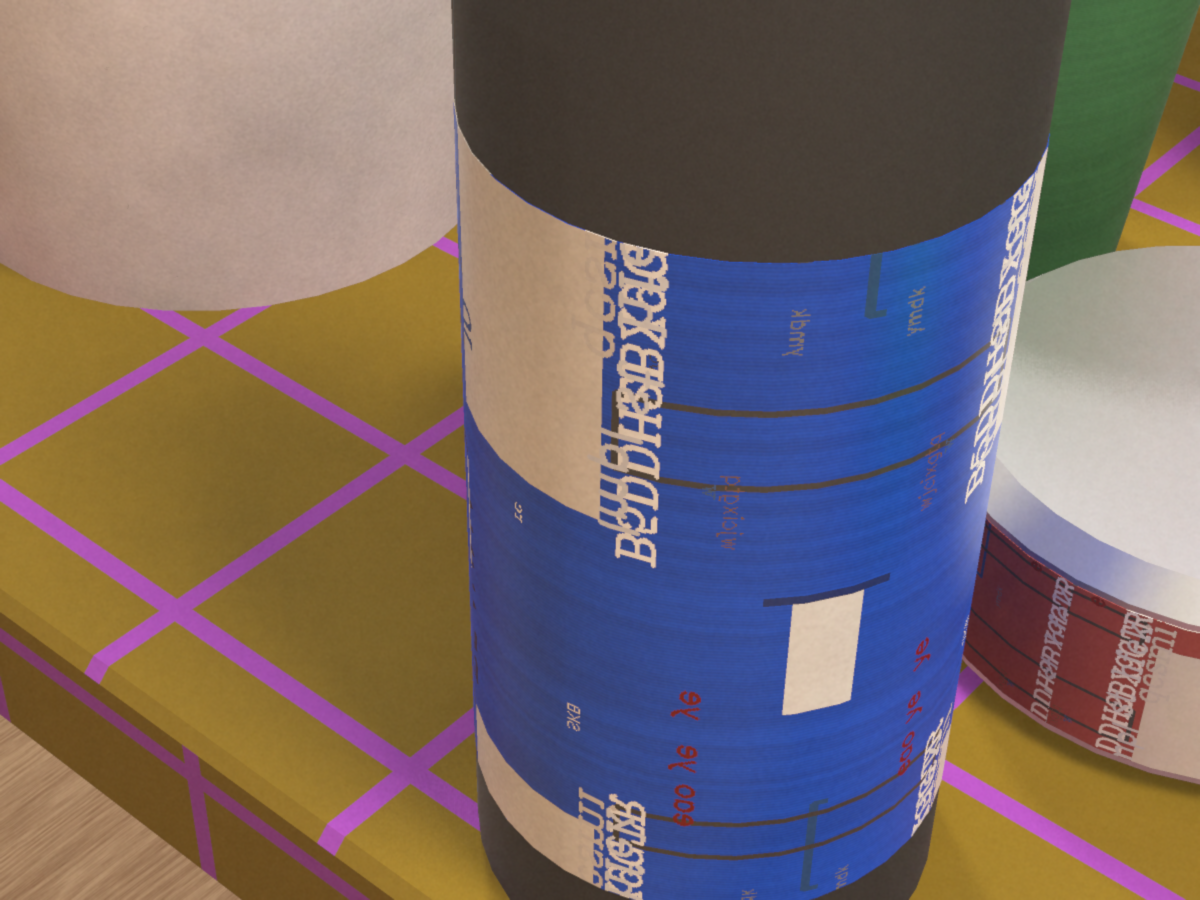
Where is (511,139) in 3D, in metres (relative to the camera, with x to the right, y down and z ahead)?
(-0.008, -0.029, 0.198)

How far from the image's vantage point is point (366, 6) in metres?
0.33

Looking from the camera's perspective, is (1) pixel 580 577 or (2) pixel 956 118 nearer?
(2) pixel 956 118

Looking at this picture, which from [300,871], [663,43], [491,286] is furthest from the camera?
[300,871]

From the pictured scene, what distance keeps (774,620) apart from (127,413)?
0.16m

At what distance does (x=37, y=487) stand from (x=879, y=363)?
0.17 metres

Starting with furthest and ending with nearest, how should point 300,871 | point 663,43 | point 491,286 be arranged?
point 300,871
point 491,286
point 663,43

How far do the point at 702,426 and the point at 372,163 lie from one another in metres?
0.16

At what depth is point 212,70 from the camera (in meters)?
0.33

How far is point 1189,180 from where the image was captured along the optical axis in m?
0.40

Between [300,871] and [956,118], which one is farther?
[300,871]

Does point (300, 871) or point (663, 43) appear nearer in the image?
point (663, 43)

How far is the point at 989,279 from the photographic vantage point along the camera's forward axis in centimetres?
20.6

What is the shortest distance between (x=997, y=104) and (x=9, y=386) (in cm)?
20.7

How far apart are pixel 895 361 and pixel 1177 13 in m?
0.15

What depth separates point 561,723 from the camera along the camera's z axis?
0.24 meters

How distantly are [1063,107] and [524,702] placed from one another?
14.4cm

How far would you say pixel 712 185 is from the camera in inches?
7.42

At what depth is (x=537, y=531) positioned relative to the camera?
0.737 ft

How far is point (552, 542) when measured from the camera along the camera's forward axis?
8.81 inches

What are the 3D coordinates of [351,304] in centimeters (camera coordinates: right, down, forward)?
(-4.3, -2.5, 36.9)

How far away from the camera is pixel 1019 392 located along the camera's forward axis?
295 millimetres

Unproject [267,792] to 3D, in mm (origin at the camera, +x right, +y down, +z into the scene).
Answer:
(-44, 45, 285)
